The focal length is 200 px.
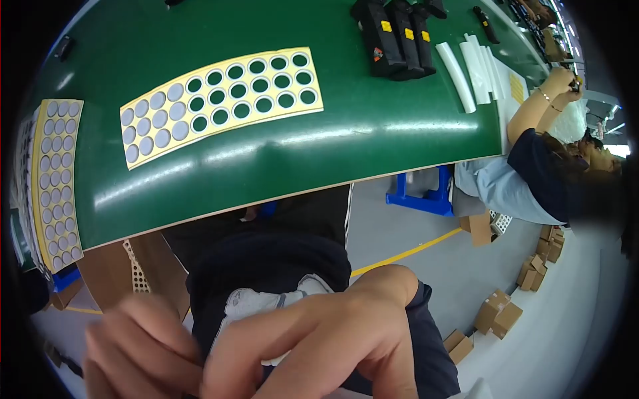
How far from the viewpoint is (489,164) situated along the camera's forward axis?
0.485 metres

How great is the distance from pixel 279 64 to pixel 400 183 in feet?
3.096

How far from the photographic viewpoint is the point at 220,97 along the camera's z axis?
0.226 m

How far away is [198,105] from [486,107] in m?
0.641

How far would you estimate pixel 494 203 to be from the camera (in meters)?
0.529

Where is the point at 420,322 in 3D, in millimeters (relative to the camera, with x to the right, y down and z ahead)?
(148, 174, 244)

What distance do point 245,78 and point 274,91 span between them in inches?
1.86

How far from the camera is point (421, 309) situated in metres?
0.263

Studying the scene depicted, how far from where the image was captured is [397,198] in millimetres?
1093

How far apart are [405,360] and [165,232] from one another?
1.976 feet

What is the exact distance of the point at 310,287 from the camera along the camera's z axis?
11.72 inches

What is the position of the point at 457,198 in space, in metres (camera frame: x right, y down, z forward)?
(0.562, -0.034, 0.717)

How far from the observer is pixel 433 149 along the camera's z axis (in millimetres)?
339

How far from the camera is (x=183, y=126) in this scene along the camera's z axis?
21.6 cm

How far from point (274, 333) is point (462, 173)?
77.7 cm

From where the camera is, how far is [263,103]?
0.245 m

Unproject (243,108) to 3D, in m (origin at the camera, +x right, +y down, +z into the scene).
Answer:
(-0.107, -0.133, 0.239)
